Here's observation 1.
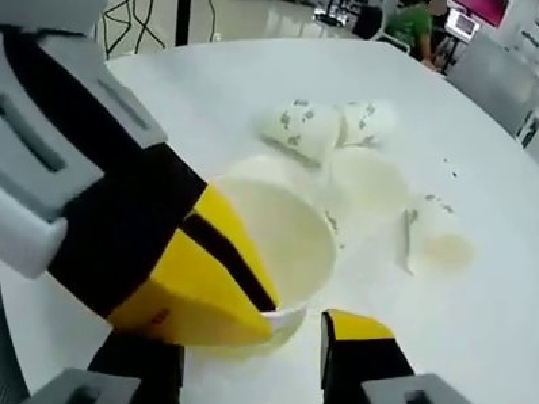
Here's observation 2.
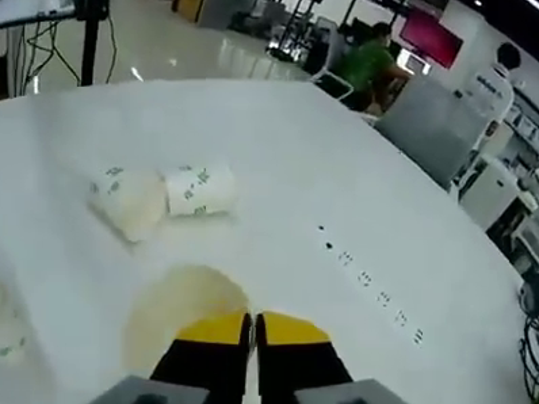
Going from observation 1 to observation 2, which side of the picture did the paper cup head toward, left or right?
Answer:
left
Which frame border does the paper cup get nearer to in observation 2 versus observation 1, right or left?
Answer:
left
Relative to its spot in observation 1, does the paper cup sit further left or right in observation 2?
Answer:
left
